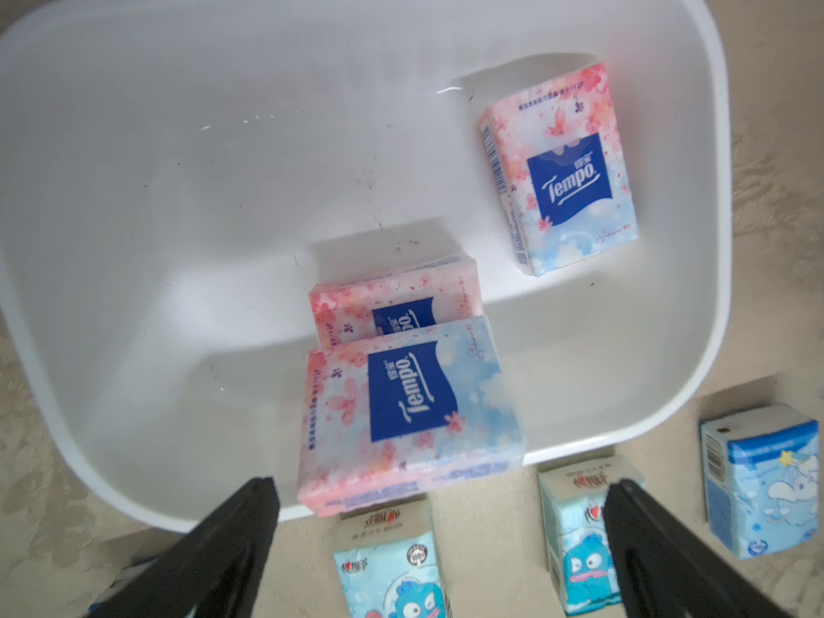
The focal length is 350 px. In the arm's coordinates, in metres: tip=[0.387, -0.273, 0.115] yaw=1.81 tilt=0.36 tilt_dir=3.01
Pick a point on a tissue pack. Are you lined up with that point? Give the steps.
Tissue pack: at (756, 445)
Going straight down, the gripper lands at: (437, 460)
Error right in the image ≈ 0.185 m
Error up in the image ≈ -0.040 m, ignoring height (the point only appears above the landing spot because of the viewpoint)
Image right, in the arm's axes = (cos(yaw), sin(yaw)) = (cos(1.81), sin(1.81)) = (-0.237, 0.972)
Image up, in the arm's axes = (-sin(yaw), cos(yaw)) = (-0.972, -0.237)
Move = error right × image right + error up × image up = 0.185 × (-0.237, 0.972) + (-0.040) × (-0.972, -0.237) = (-0.005, 0.189) m
New position = tip + move = (0.387, -0.273) + (-0.005, 0.189) = (0.382, -0.084) m
Distance to move = √((-0.005)² + 0.189²) = 0.189 m
Lined up (within 0.02 m)? 0.189 ≥ 0.02, so no
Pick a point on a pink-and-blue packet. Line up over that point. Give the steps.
Pink-and-blue packet: at (410, 421)
Going straight down, the gripper lands at: (437, 460)
Error right in the image ≈ -0.008 m
Error up in the image ≈ 0.009 m
Image right, in the arm's axes = (cos(yaw), sin(yaw)) = (cos(1.81), sin(1.81)) = (-0.237, 0.972)
Image up, in the arm's axes = (-sin(yaw), cos(yaw)) = (-0.972, -0.237)
Move = error right × image right + error up × image up = -0.008 × (-0.237, 0.972) + 0.009 × (-0.972, -0.237) = (-0.007, -0.010) m
New position = tip + move = (0.387, -0.273) + (-0.007, -0.010) = (0.380, -0.283) m
Distance to move = √((-0.007)² + (-0.010)²) = 0.012 m
Lined up before moving (within 0.02 m)? 0.012 < 0.02, so yes
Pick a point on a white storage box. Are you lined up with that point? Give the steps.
White storage box: at (214, 155)
Going straight down, the gripper lands at: (437, 460)
Error right in the image ≈ -0.092 m
Error up in the image ≈ 0.102 m
Image right, in the arm's axes = (cos(yaw), sin(yaw)) = (cos(1.81), sin(1.81)) = (-0.237, 0.972)
Image up, in the arm's axes = (-sin(yaw), cos(yaw)) = (-0.972, -0.237)
Move = error right × image right + error up × image up = -0.092 × (-0.237, 0.972) + 0.102 × (-0.972, -0.237) = (-0.077, -0.114) m
New position = tip + move = (0.387, -0.273) + (-0.077, -0.114) = (0.310, -0.387) m
Distance to move = √((-0.077)² + (-0.114)²) = 0.138 m
Lined up (within 0.02 m)? 0.138 ≥ 0.02, so no
